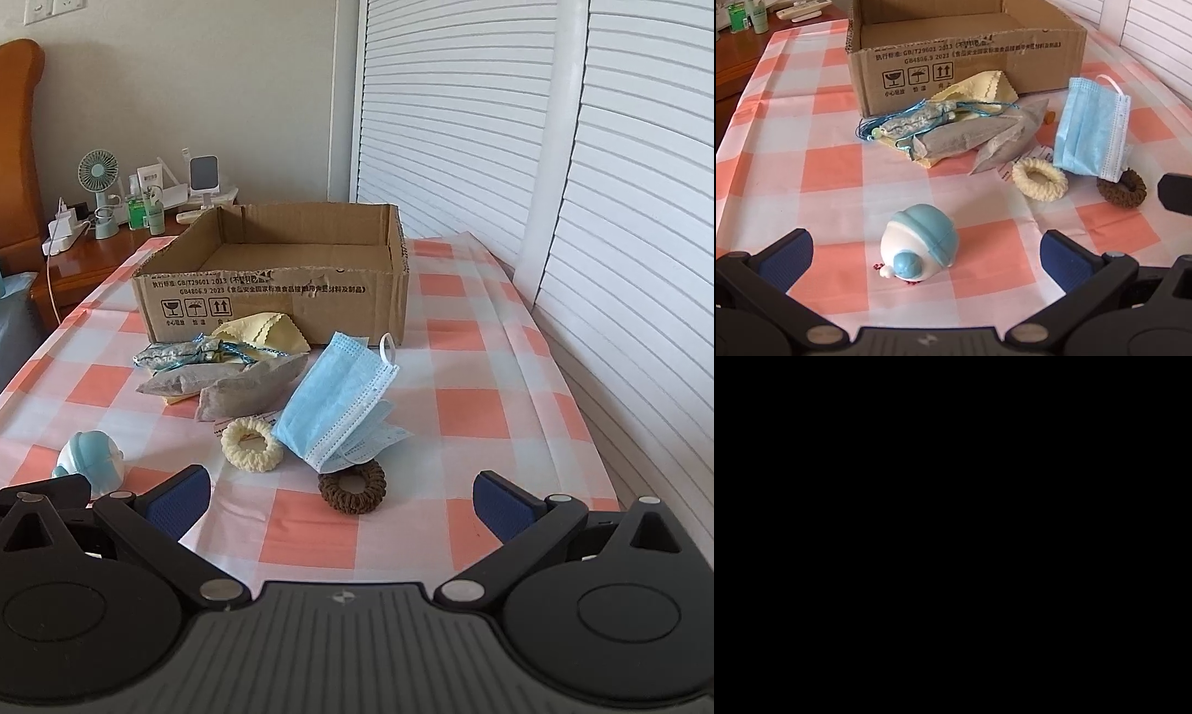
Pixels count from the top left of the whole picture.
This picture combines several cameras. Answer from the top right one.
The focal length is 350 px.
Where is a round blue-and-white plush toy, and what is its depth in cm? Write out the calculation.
Location: (920, 248)
Edges: (880, 243), (959, 244)
Size in pixels = √((959 − 880)² + (244 − 243)²) = 79 px
Physical size ≈ 4.8 cm
Distance = focal length × physical size / size in pixels = 350 × 4.8 / 79 = 21.3 cm
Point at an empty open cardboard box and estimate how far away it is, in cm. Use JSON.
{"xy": [969, 70], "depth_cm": 34.0}
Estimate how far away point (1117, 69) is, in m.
0.428
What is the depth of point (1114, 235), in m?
0.236
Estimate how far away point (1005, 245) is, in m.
0.238
